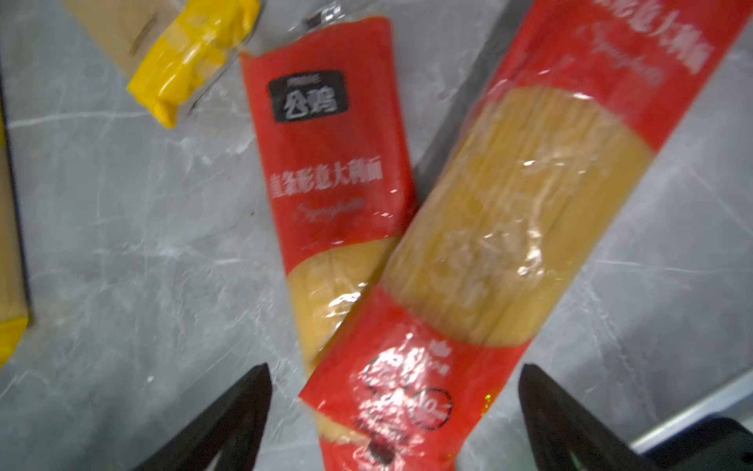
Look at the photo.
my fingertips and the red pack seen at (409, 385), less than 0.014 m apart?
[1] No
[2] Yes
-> [1]
